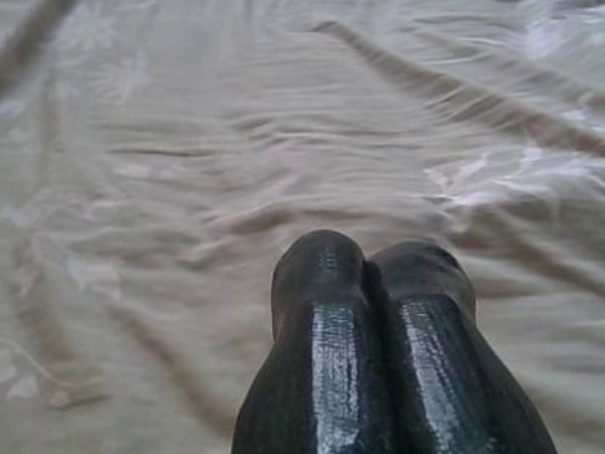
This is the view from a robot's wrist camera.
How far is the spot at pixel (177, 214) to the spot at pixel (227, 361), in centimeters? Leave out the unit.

12.4

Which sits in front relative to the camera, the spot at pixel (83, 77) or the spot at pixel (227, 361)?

spot at pixel (227, 361)

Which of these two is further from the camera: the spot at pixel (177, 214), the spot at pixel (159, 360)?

spot at pixel (177, 214)

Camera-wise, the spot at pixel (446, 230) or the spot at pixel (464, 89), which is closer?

spot at pixel (446, 230)

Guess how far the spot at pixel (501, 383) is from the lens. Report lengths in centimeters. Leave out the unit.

6.2

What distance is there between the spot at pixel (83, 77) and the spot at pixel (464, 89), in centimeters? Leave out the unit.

32.7

